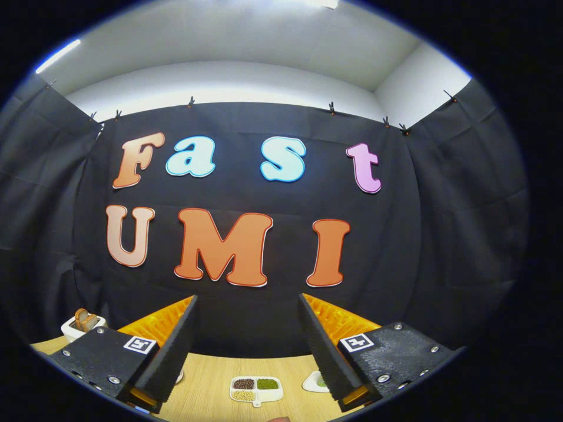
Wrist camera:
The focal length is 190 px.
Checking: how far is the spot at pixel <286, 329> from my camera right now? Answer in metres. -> It's about 0.631 m away.
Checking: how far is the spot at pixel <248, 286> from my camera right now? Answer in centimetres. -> The depth is 65.1 cm.
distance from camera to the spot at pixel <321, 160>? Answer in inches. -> Estimated at 31.3 in.
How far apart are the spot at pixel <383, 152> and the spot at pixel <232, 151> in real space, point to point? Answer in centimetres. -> Close to 75.7 cm.
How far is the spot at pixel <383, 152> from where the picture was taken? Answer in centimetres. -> 87.6 cm, roughly.
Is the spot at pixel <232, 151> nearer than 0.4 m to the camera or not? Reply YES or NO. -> NO
